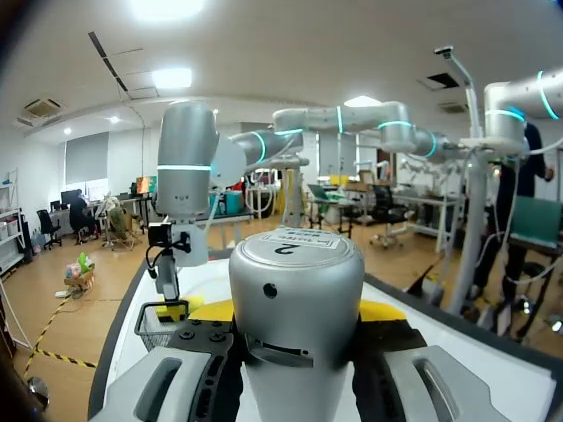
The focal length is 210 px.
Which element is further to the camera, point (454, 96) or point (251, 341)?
point (454, 96)

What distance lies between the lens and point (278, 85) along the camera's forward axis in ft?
10.479

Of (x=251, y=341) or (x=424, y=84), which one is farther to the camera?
(x=424, y=84)

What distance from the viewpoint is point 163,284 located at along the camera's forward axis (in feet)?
1.025

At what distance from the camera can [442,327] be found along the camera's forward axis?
271 mm

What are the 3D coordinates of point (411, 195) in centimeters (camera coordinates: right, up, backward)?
(213.2, 25.8, -301.9)

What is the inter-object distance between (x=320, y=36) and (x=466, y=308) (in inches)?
114.25

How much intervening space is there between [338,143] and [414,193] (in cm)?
244.5

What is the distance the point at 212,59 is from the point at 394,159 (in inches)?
183.73

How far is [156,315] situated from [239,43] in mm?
2674

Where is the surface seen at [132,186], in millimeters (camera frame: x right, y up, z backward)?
(-3447, 551, -3977)

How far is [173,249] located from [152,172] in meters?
4.946

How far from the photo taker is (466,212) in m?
2.876

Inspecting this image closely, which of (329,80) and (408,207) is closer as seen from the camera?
(329,80)

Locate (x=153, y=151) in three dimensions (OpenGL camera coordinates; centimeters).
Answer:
(-303.8, 137.5, -419.2)

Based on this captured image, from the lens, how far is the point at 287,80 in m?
2.994

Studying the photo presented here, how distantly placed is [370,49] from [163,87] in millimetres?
3120

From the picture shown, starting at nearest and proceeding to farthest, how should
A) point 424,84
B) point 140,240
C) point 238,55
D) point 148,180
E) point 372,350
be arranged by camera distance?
1. point 372,350
2. point 238,55
3. point 424,84
4. point 140,240
5. point 148,180

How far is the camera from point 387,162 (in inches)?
184.12

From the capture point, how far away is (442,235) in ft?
7.808

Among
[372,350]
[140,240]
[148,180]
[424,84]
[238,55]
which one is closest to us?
[372,350]

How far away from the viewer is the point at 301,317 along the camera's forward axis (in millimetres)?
65

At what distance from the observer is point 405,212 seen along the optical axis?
120.76 inches
